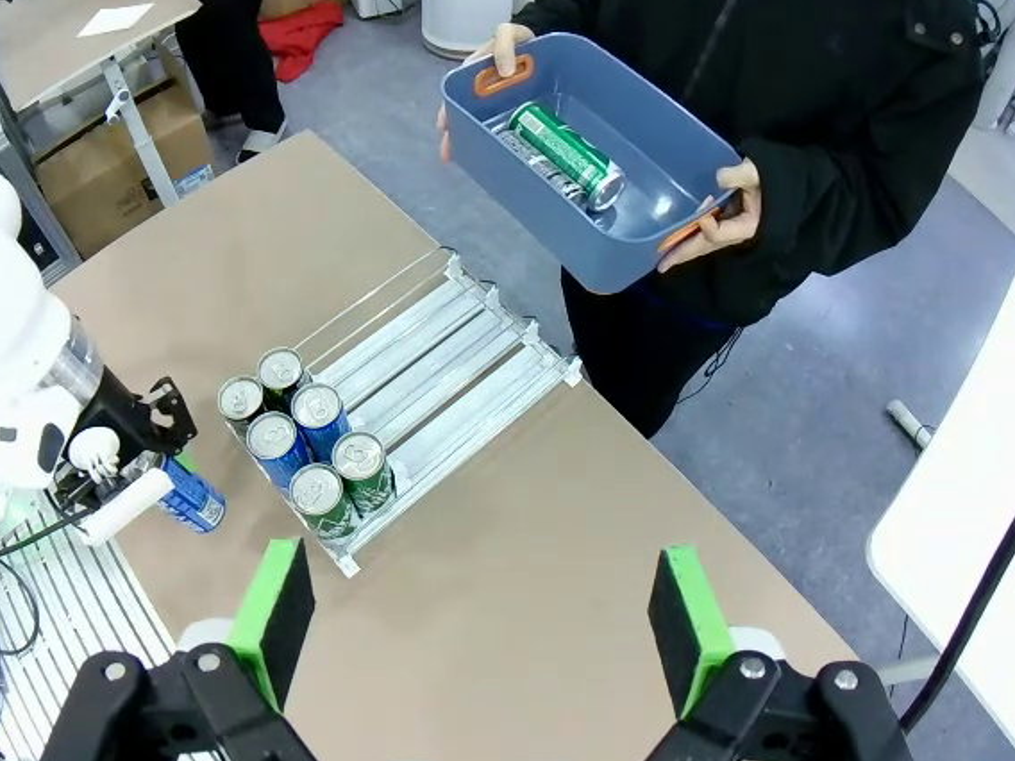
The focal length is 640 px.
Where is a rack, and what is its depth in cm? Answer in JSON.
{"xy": [429, 365], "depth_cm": 82.1}
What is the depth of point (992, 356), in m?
0.853
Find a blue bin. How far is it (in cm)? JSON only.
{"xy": [669, 154], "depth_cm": 64.7}
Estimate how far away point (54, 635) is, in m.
0.757
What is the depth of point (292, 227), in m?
0.942
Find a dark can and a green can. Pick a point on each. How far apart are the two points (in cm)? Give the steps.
Dark can: pixel (361, 467), depth ≈ 61.0 cm
Green can: pixel (576, 158), depth ≈ 64.1 cm
Offset across the image ≈ 38.4 cm
Depth offset = 64.1 - 61.0 = 3.1 cm
Distance = sqrt(offset across the image^2 + depth offset^2) = sqrt(38.4^2 + 3.1^2) = 38.5 cm
